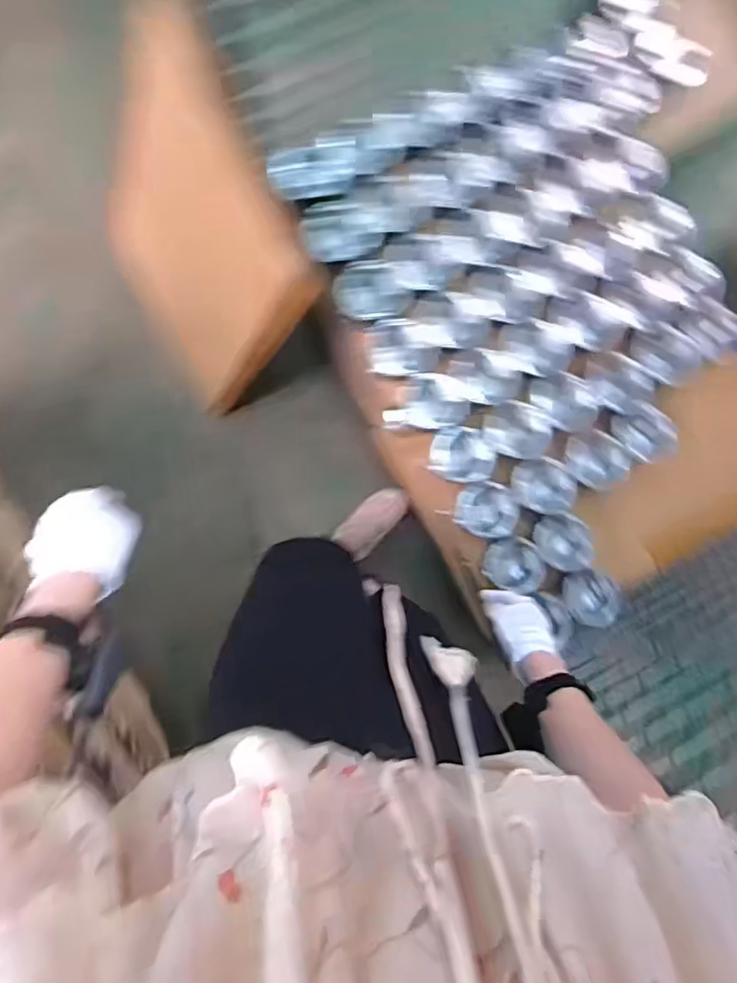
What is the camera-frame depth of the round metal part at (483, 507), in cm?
110.6
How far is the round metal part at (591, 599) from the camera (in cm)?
110.4
